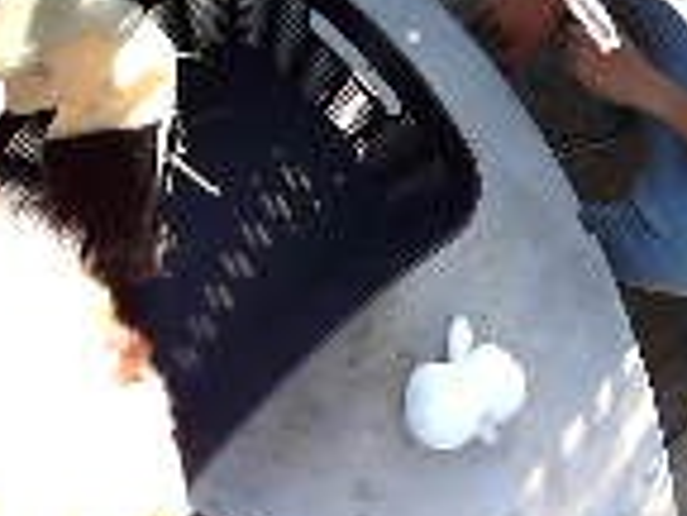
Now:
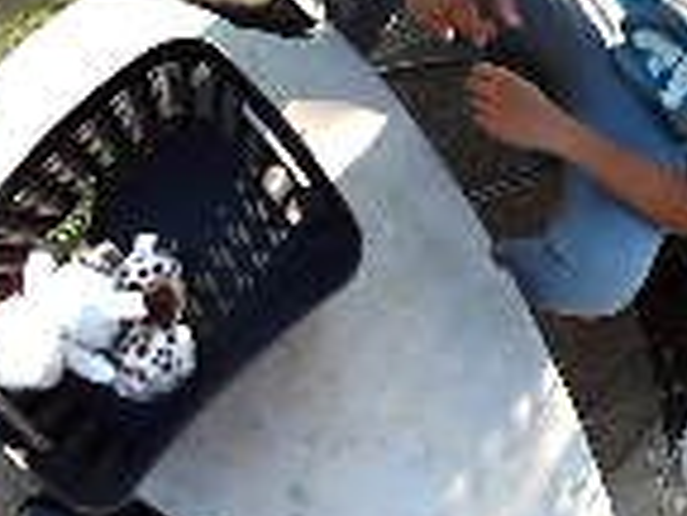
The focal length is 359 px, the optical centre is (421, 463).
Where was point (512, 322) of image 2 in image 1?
[598, 295]
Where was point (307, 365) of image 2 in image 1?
[378, 344]
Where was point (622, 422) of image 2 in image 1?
[674, 403]
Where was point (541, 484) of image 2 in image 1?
[616, 477]
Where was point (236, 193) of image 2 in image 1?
[294, 129]
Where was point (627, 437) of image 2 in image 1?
[679, 418]
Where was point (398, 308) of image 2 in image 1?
[482, 275]
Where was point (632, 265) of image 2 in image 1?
out of view
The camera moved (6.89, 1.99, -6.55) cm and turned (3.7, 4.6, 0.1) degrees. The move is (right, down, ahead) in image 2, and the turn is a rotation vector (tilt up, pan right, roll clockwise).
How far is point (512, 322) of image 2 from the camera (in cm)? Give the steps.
In image 1: (598, 295)
Lens distortion: too large to triangulate
Estimated depth ≈ 55.1 cm
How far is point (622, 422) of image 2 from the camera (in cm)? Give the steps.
In image 1: (674, 403)
Lens distortion: too large to triangulate
Estimated depth ≈ 159.7 cm
